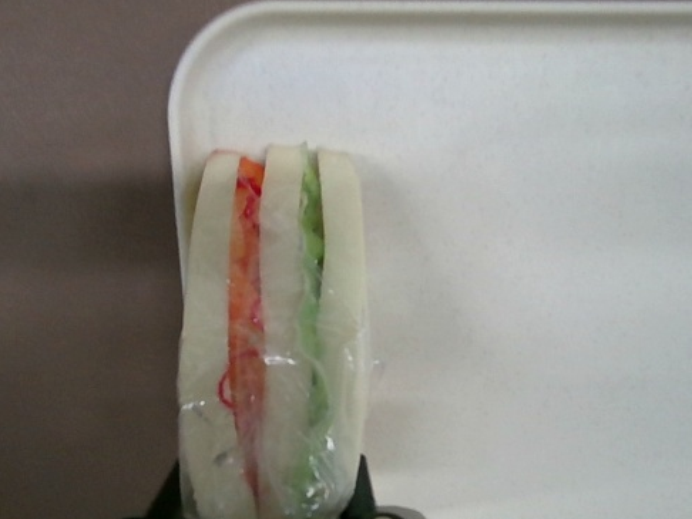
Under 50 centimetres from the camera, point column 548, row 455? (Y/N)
Y.
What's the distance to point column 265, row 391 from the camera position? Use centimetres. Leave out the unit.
11.9
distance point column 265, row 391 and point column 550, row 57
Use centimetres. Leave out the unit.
13.9
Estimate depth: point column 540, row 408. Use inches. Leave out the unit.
8.1
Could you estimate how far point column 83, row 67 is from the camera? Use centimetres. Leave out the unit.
17.8
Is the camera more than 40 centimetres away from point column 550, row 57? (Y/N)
N.
